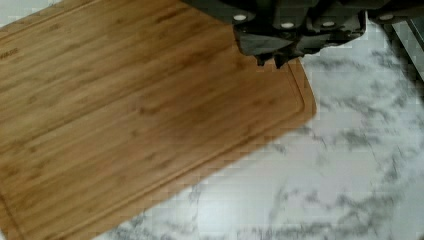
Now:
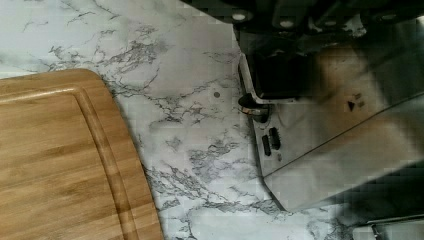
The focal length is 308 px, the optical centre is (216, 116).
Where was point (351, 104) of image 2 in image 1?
out of view
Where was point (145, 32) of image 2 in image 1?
out of view
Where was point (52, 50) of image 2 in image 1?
out of view
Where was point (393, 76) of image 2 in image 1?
out of view
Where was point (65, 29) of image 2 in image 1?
out of view
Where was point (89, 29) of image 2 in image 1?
out of view
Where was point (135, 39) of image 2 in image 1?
out of view
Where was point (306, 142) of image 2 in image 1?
out of view
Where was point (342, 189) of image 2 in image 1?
out of view
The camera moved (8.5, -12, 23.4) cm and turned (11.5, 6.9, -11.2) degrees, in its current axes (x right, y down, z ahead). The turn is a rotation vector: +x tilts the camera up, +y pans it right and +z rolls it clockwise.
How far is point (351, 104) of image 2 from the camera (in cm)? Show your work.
In image 1: out of view, so can't triangulate
Estimated depth: about 14.6 cm
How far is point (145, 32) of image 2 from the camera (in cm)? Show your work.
In image 1: out of view, so can't triangulate
Estimated depth: about 30.5 cm
